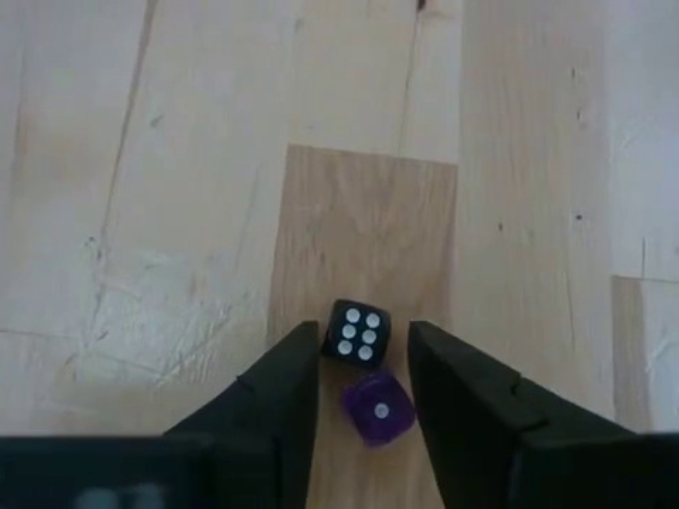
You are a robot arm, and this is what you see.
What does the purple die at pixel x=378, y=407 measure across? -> Best guess: 13 mm.
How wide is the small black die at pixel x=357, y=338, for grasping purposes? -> Around 14 mm across.
